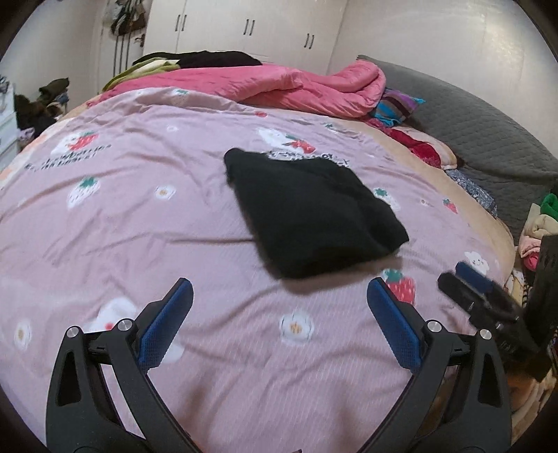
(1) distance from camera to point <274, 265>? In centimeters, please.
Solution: approx. 21.8 cm
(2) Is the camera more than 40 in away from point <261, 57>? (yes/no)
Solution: yes
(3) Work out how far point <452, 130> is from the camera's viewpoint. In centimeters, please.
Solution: approx. 99.9 cm
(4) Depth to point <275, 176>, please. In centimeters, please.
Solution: approx. 28.2 cm
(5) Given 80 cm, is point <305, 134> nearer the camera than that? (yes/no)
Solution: yes
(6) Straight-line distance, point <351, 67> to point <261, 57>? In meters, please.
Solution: approx. 1.357 m
